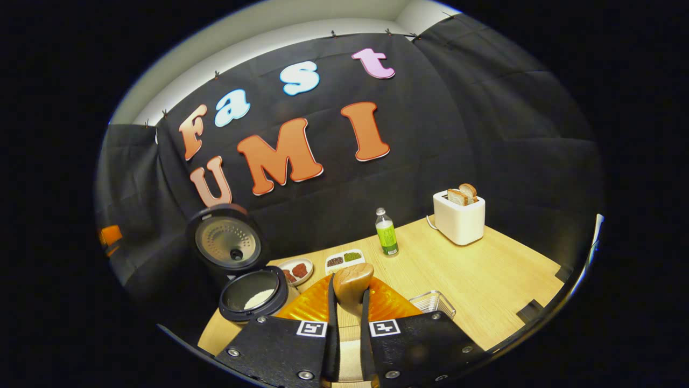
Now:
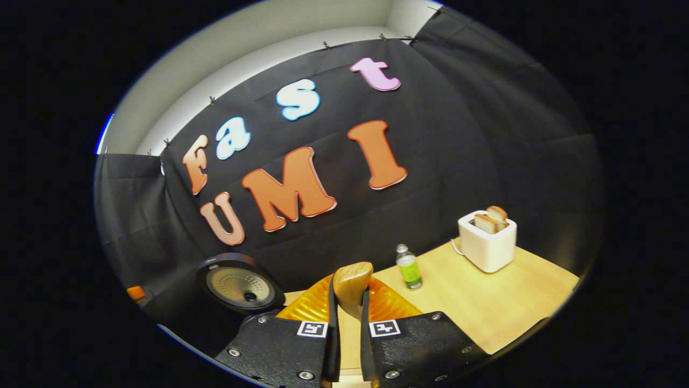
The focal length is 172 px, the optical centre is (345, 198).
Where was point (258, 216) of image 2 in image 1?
[248, 179]
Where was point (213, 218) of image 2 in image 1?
[203, 183]
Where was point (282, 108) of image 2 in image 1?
[283, 84]
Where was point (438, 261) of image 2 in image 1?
[413, 233]
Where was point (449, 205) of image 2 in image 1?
[426, 182]
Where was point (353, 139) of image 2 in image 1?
[345, 116]
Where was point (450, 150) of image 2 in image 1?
[431, 134]
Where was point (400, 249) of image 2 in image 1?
[379, 212]
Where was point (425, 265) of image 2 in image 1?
[401, 235]
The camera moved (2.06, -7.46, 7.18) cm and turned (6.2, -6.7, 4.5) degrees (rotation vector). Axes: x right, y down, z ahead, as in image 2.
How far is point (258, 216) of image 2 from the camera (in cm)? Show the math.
Match in image 1: (248, 179)
Lens distortion: too large to triangulate
Depth ≈ 72.9 cm
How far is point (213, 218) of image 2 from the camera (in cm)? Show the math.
Match in image 1: (203, 183)
Lens distortion: too large to triangulate
Depth ≈ 76.9 cm
